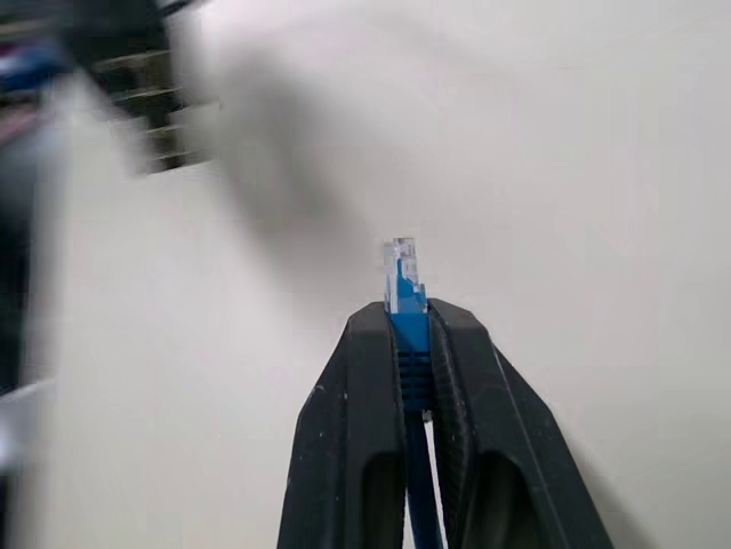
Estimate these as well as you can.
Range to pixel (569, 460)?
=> Roughly 6 centimetres
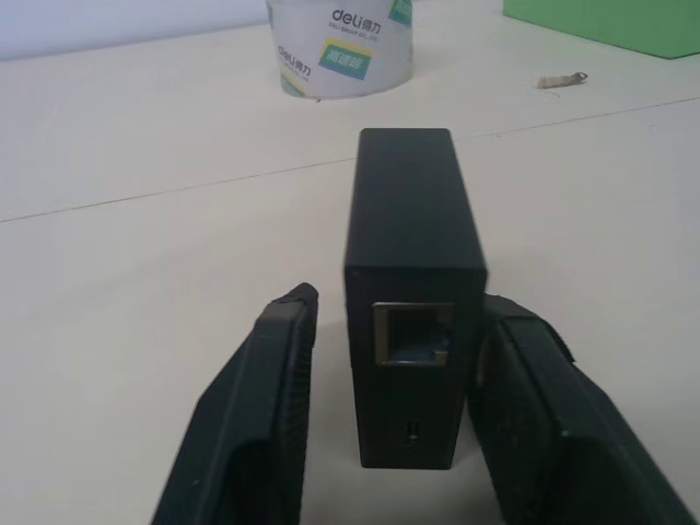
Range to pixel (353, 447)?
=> Roughly 9 centimetres
